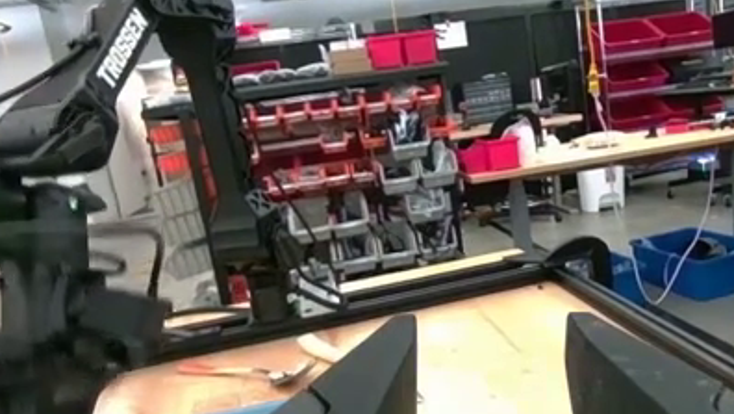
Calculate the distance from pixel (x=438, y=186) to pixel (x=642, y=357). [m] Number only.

2.19

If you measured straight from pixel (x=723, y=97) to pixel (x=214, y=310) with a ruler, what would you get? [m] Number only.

3.56

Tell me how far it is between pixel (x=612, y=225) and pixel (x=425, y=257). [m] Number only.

1.72

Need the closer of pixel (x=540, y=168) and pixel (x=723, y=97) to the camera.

pixel (x=540, y=168)

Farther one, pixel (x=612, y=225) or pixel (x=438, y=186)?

pixel (x=612, y=225)

